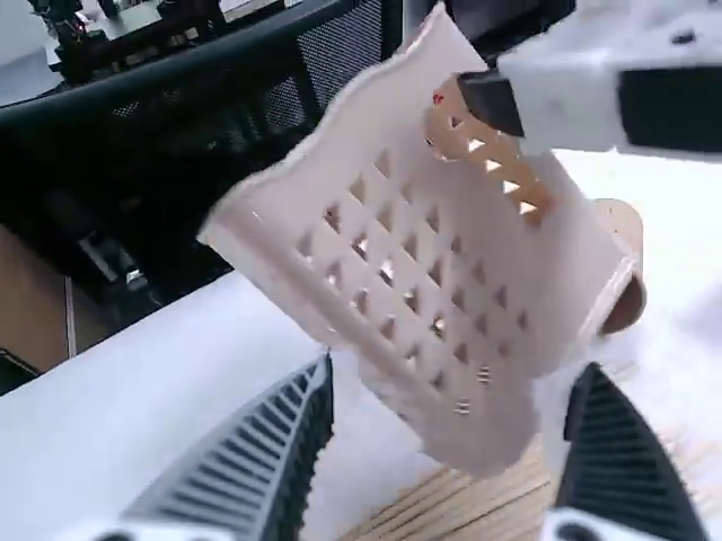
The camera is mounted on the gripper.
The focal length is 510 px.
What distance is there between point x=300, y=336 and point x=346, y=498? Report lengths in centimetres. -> 14.6
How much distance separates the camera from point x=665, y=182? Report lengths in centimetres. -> 43.5
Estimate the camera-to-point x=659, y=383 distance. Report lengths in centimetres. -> 32.5
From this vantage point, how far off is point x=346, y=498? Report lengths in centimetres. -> 31.9
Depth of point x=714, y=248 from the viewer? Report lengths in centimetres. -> 37.3
